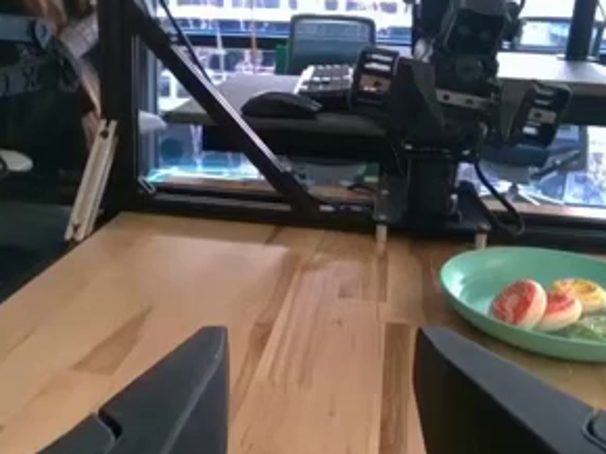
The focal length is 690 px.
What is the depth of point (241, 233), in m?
0.76
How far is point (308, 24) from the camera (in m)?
3.03
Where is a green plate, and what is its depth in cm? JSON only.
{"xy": [481, 273], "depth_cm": 63.0}
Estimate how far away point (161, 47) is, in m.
0.76
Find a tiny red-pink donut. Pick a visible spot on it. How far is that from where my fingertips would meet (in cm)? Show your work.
Where the fingertips would meet: at (336, 354), depth ≈ 10.9 cm
Tiny red-pink donut: at (519, 304), depth ≈ 52.5 cm
Ahead = object depth - fingertip depth = 52.5 - 10.9 = 41.6 cm
Right of the fingertips ≈ 18.1 cm
Down from the fingertips ≈ 3.3 cm
Straight-line distance = √(ahead² + right² + down²) = √(41.6² + 18.1² + 3.3²) = 45.5 cm
